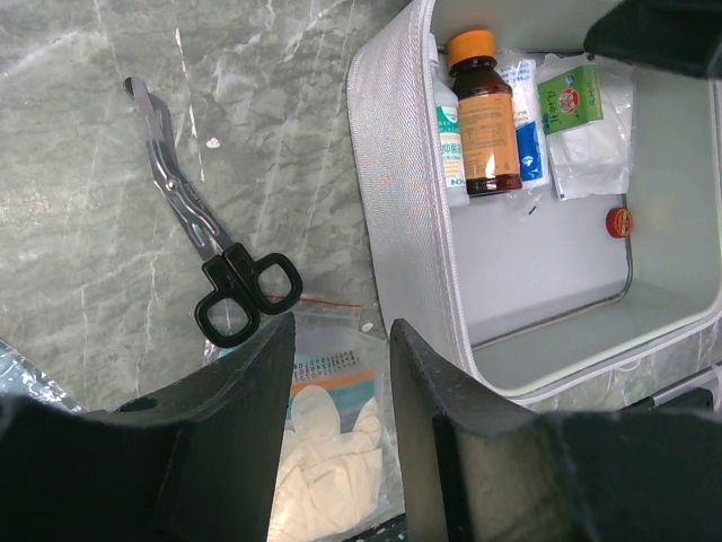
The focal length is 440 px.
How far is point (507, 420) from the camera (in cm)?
6.7
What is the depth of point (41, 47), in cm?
20.7
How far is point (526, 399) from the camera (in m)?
0.23
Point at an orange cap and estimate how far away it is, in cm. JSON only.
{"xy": [472, 44], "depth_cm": 26.6}
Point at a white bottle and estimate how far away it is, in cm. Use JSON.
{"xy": [447, 102], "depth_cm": 24.2}
